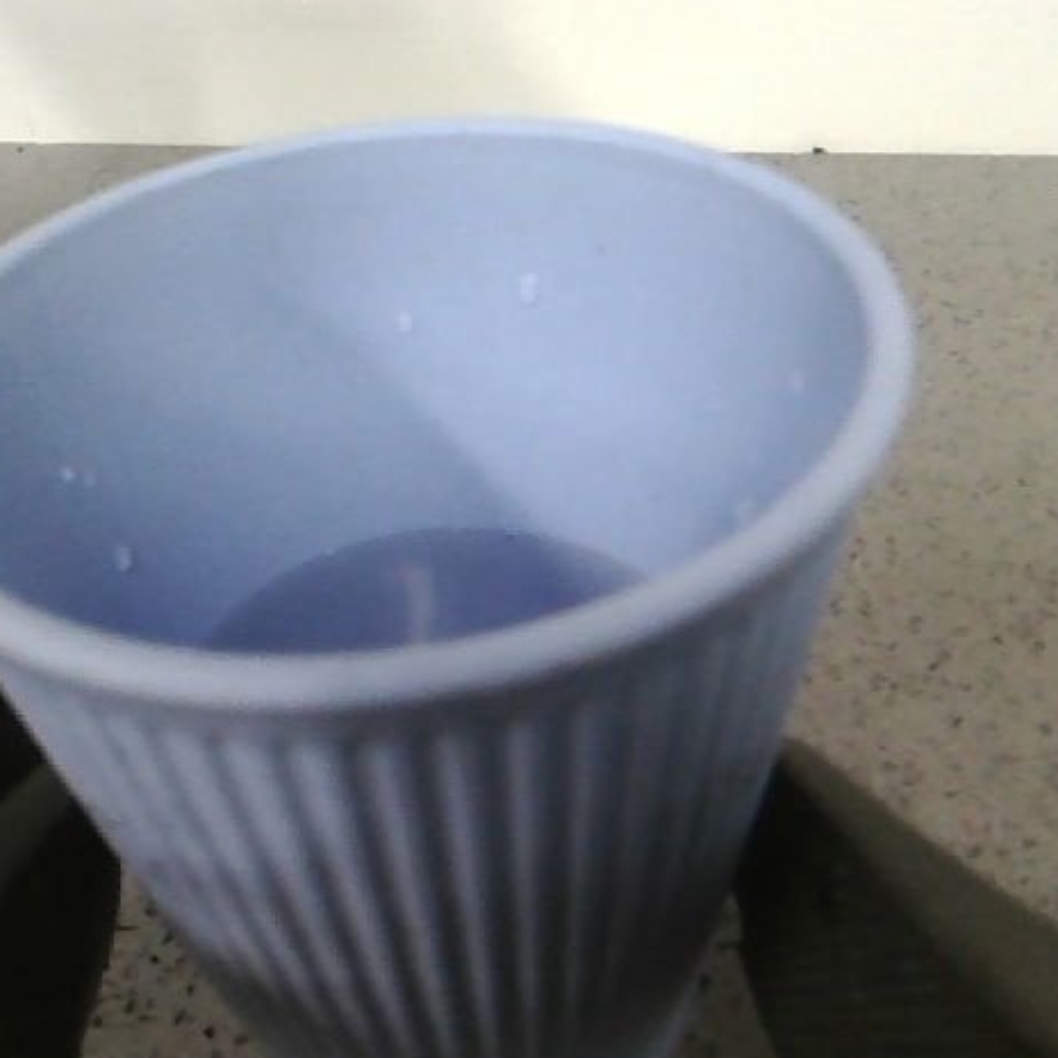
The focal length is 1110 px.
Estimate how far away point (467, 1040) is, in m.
0.09
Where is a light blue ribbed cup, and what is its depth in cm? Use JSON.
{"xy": [442, 858], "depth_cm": 7.1}
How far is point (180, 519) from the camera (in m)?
0.12
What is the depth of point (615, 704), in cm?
6.4
